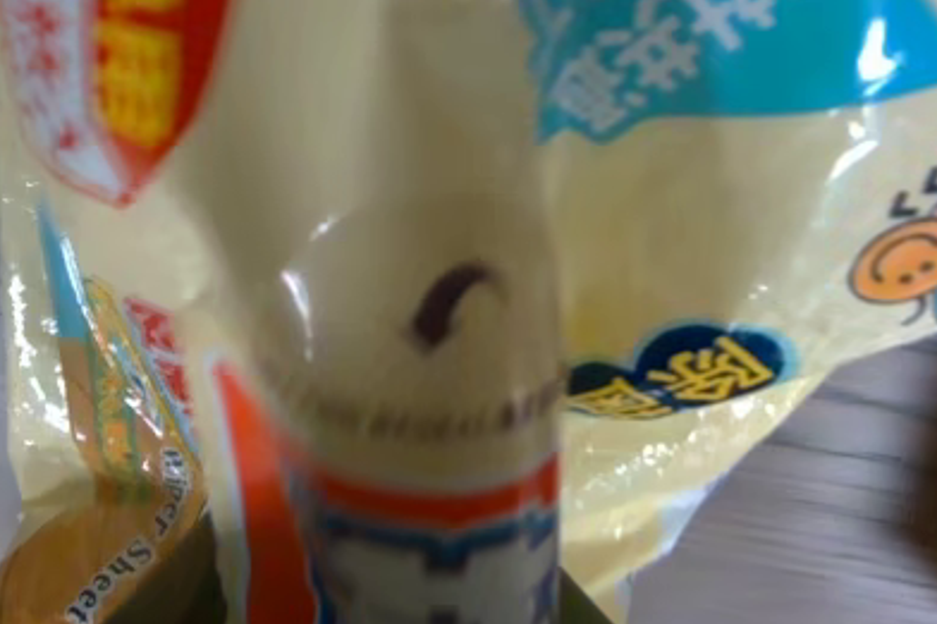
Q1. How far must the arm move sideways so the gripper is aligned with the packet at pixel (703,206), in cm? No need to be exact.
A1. 5 centimetres to the right

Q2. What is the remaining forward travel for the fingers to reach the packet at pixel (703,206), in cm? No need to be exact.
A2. ~3 centimetres

